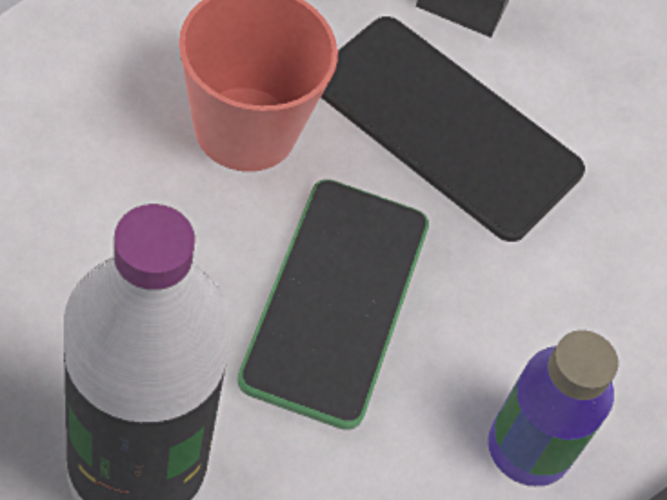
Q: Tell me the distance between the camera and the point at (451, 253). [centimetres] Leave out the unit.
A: 81.6
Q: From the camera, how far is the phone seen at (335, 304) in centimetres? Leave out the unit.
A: 77.9
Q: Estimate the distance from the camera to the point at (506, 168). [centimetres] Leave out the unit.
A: 84.2
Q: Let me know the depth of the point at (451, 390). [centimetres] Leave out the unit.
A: 77.2
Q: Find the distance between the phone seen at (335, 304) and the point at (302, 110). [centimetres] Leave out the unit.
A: 10.5
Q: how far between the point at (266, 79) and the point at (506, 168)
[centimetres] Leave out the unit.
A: 14.8
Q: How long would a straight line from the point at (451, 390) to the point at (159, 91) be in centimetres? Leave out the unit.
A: 24.5
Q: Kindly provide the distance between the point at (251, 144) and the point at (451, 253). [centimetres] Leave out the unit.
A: 12.8
